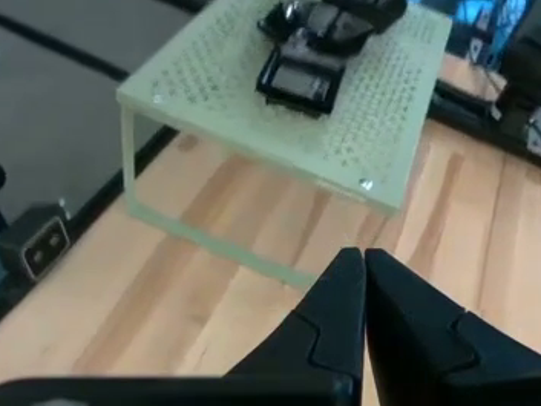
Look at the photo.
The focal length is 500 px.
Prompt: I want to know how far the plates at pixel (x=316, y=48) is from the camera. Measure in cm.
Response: approximately 42.5 cm

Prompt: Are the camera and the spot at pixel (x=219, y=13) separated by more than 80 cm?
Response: no

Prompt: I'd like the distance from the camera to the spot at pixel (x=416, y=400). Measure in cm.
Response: approximately 6.9 cm

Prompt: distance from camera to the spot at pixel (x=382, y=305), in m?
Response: approximately 0.084 m

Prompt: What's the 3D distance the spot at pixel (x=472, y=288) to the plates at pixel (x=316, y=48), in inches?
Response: approximately 11.6 in

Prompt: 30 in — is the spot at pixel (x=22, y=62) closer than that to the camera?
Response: no

